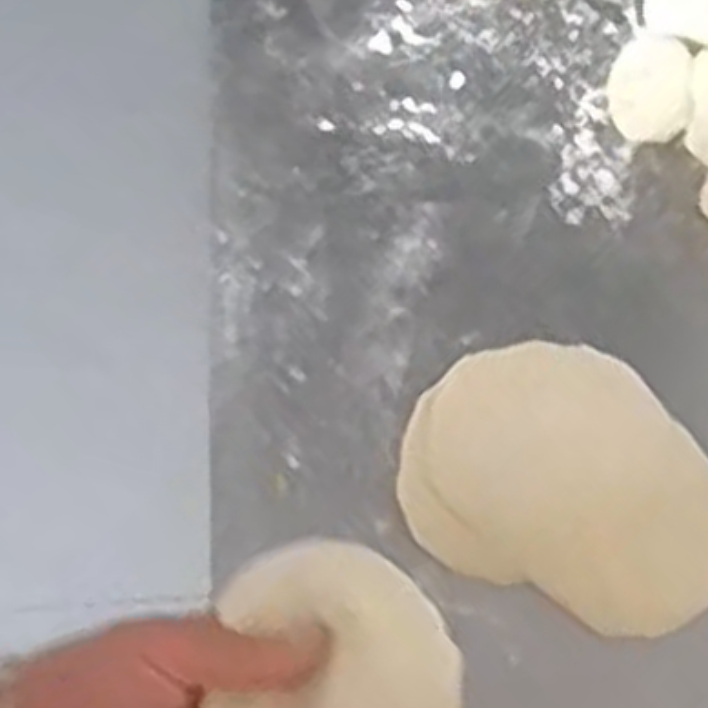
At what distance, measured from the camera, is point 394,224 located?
73.4cm

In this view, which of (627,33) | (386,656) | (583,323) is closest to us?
(386,656)

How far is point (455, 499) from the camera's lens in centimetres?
68.5

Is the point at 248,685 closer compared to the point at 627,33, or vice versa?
the point at 248,685

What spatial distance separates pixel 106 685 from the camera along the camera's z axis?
484 mm

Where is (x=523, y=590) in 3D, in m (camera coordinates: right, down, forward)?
(0.083, 0.116, 0.669)

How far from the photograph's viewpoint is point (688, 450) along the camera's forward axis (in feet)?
2.265

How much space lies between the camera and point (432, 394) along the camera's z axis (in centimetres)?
70.3

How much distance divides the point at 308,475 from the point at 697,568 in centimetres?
19.8

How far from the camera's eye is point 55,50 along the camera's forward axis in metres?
2.172

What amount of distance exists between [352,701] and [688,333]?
306mm

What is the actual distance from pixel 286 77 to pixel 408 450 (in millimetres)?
231

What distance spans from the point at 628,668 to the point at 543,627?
45 mm

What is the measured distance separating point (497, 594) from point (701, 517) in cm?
11.0

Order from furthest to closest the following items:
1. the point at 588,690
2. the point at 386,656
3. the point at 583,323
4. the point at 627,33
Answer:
the point at 627,33, the point at 583,323, the point at 588,690, the point at 386,656

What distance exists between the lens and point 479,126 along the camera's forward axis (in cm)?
77.4

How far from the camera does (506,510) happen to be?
0.684 metres

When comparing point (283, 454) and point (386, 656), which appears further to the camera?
point (283, 454)

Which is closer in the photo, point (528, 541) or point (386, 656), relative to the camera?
point (386, 656)

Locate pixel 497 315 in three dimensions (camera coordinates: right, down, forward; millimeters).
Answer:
(75, -20, 710)

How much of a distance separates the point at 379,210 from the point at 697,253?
173mm

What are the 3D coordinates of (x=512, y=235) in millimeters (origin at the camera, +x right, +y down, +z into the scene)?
(84, -63, 720)

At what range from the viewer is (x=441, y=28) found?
795 millimetres
